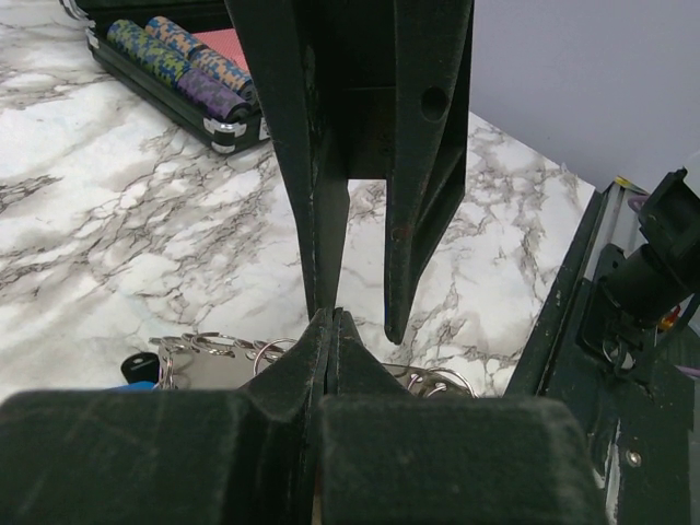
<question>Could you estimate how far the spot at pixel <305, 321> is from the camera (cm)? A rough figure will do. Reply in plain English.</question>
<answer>Along the camera's viewing axis, the spot at pixel <305, 321> is 32 centimeters out.</answer>
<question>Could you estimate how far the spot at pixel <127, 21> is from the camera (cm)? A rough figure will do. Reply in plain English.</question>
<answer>Along the camera's viewing axis, the spot at pixel <127, 21> is 44 centimeters out.</answer>
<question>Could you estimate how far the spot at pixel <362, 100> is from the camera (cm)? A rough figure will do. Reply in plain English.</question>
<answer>Along the camera's viewing axis, the spot at pixel <362, 100> is 16 centimeters out.</answer>
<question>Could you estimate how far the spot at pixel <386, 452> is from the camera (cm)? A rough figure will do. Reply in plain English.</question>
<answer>Along the camera's viewing axis, the spot at pixel <386, 452> is 3 centimeters out.</answer>
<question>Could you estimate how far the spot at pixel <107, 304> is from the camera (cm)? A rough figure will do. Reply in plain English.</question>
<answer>Along the camera's viewing axis, the spot at pixel <107, 304> is 28 centimeters out.</answer>
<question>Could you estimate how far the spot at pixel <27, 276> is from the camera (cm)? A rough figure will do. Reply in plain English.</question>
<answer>Along the camera's viewing axis, the spot at pixel <27, 276> is 28 centimeters out.</answer>
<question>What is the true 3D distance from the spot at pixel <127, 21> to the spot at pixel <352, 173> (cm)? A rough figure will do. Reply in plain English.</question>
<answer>The spot at pixel <127, 21> and the spot at pixel <352, 173> are 40 centimeters apart.</answer>
